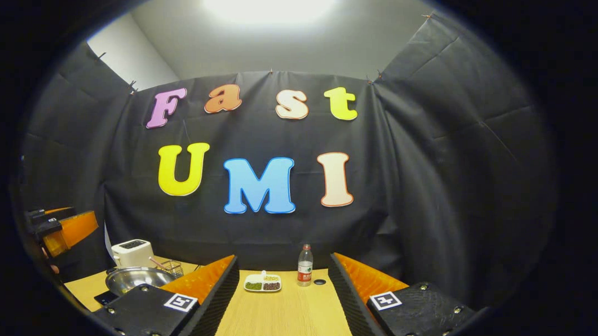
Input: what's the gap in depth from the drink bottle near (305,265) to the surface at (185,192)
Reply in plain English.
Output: The difference in camera distance, the surface at (185,192) minus the drink bottle near (305,265), is 0.164m.
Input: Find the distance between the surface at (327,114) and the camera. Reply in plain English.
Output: The distance from the camera to the surface at (327,114) is 0.969m.
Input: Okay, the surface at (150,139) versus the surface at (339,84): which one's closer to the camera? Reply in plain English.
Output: Of the surface at (150,139) and the surface at (339,84), the one in front from the camera's view is the surface at (150,139).
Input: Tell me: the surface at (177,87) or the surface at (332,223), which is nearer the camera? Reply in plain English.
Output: The nearer to the camera, of the surface at (177,87) and the surface at (332,223), is the surface at (332,223).
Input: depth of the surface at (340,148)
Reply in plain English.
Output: Seen from the camera, the surface at (340,148) lies at a depth of 0.913m.
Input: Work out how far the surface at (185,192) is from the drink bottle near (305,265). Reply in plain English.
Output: The estimated distance from the drink bottle near (305,265) to the surface at (185,192) is 0.700m.
